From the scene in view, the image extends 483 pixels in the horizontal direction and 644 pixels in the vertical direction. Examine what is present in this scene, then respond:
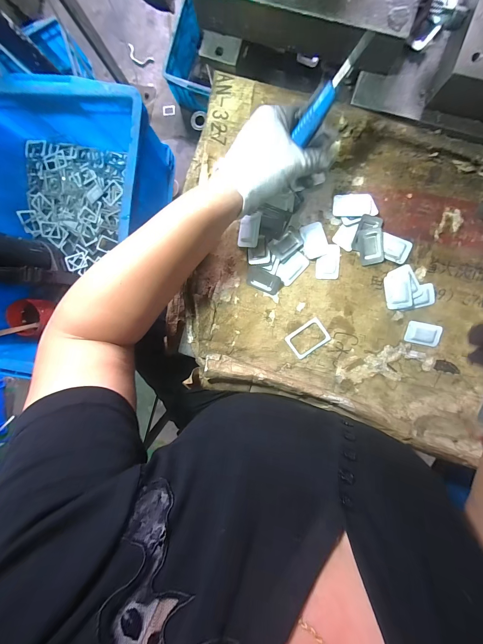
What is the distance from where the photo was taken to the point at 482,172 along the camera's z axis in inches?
11.19

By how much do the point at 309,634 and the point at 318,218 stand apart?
1.127ft

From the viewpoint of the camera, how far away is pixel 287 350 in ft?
1.090

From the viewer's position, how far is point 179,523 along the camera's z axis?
17.0 centimetres

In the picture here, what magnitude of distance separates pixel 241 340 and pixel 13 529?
24.7 centimetres

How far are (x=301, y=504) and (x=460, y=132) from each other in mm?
392

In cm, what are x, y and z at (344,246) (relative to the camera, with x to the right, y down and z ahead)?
(12.3, -9.0, 30.5)

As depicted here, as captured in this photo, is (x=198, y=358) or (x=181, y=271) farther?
(x=198, y=358)

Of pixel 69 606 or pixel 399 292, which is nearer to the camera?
pixel 69 606

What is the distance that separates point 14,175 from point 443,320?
2.697 ft

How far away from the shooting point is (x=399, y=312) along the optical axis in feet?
1.026

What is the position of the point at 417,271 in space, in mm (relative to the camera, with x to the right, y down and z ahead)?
(207, -59, 301)

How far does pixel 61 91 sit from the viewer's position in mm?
401

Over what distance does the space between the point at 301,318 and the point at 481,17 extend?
298 millimetres

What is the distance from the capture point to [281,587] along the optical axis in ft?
0.504

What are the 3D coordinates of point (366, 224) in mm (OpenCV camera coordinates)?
(143, -112, 294)

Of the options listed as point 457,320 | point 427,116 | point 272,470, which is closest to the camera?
point 272,470

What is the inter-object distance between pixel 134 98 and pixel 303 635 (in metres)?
0.609

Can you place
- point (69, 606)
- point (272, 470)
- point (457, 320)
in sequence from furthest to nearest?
1. point (457, 320)
2. point (272, 470)
3. point (69, 606)

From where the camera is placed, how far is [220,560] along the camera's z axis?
155 mm

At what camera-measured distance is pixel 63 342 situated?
24.1cm

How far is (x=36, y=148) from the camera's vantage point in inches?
21.96

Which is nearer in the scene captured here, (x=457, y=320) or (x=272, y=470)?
(x=272, y=470)
